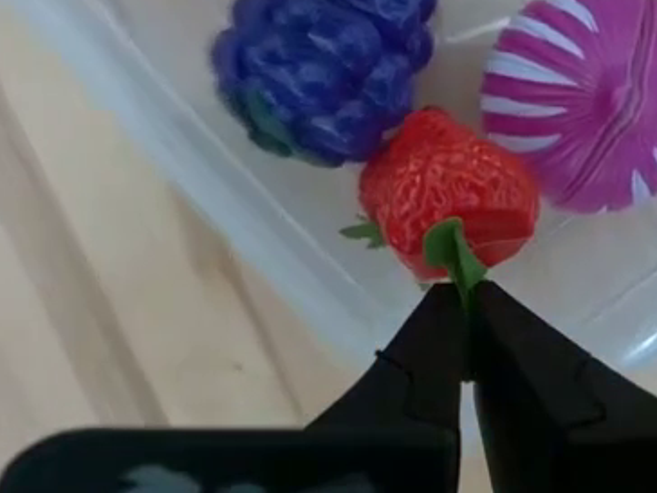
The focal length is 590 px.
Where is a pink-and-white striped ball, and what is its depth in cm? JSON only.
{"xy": [600, 93], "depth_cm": 12.3}
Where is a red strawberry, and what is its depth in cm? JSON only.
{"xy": [443, 190], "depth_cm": 11.8}
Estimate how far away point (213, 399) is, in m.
0.199
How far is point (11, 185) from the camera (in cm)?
19.0
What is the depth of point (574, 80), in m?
0.124
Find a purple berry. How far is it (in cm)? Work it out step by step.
Location: (329, 42)
Endpoints: (224, 33), (394, 127)
Size in the image = √((394 − 224)² + (127 − 33)²) = 194 px
Actual size ≈ 4.5 cm
Depth = focal length × actual size / size in the image = 590 × 4.5 / 194 = 13.7 cm
